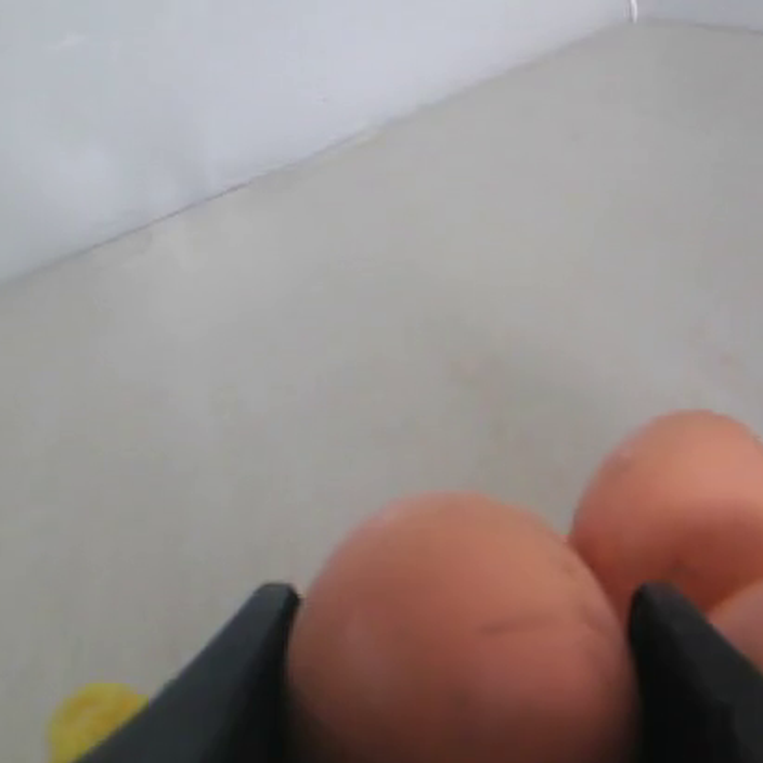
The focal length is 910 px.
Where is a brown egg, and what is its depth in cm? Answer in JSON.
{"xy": [465, 685], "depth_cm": 9.3}
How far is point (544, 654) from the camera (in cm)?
9.5
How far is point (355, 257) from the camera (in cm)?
47.9
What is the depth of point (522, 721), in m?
0.09
